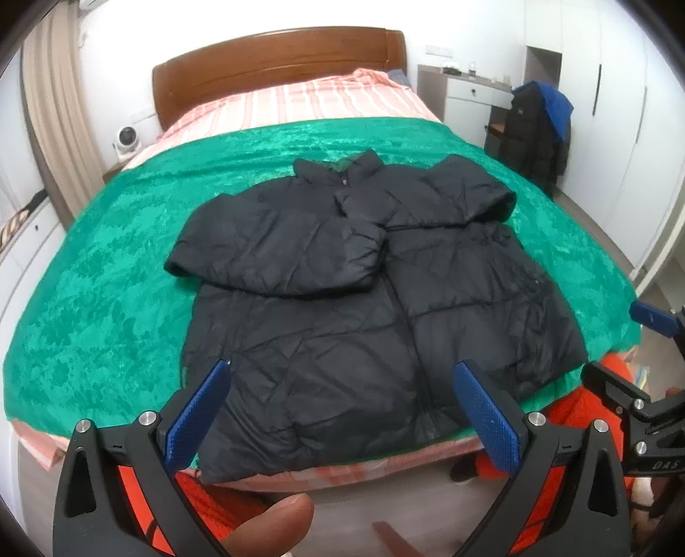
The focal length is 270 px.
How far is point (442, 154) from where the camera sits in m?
0.709

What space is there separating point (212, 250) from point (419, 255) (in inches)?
11.84

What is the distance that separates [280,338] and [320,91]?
5.299ft

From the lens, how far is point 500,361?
0.802 ft

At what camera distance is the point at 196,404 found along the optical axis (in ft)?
0.251

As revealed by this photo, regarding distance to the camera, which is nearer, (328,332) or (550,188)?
(328,332)

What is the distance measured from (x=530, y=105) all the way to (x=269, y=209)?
1.760 m

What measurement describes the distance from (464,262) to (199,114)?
5.902 feet

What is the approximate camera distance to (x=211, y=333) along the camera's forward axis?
0.292 metres

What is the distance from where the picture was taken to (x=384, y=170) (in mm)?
587

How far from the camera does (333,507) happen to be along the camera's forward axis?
0.562 m

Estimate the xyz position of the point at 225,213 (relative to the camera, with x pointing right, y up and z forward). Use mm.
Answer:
(-196, 110, 411)

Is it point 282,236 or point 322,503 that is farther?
point 322,503

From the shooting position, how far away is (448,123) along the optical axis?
4.971ft

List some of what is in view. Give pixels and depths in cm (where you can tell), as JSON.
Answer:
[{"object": "green blanket", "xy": [105, 301]}, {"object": "black puffer jacket", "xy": [343, 301], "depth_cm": 30.5}]

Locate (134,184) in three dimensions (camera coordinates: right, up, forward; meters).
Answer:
(-0.729, 0.336, 0.681)

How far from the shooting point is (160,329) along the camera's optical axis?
1.061ft
